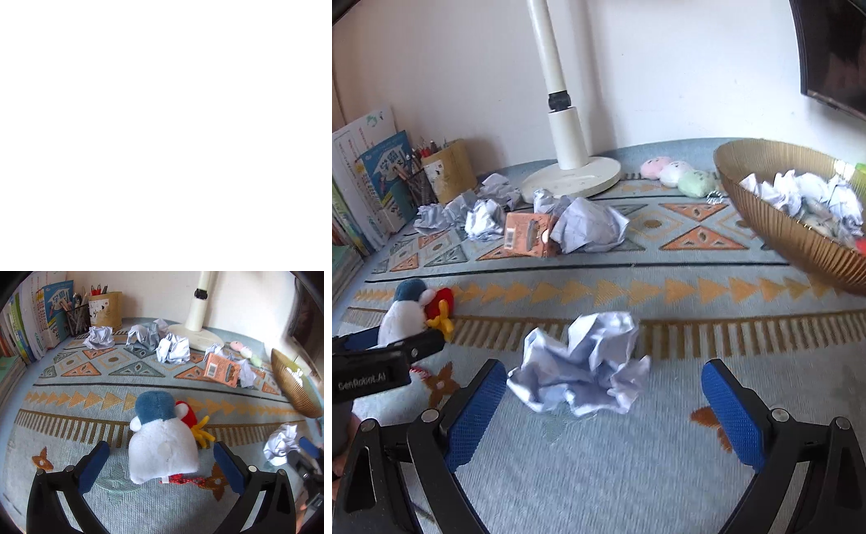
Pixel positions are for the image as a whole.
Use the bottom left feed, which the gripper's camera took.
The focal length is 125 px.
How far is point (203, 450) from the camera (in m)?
0.120
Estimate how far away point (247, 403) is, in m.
0.170
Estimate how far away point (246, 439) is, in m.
0.131
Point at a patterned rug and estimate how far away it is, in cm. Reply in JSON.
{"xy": [61, 396], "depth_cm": 14.0}
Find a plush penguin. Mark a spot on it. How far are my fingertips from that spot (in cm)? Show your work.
Where the fingertips would meet: pixel (160, 438), depth ≈ 13.1 cm
Plush penguin: pixel (162, 449), depth ≈ 8.2 cm
Ahead = object depth - fingertip depth = 8.2 - 13.1 = -4.9 cm
Right of the fingertips ≈ 0.1 cm
Down from the fingertips ≈ -0.5 cm
Straight-line distance = sqrt(ahead^2 + right^2 + down^2) = sqrt((-4.9)^2 + 0.1^2 + (-0.5)^2) = 4.9 cm
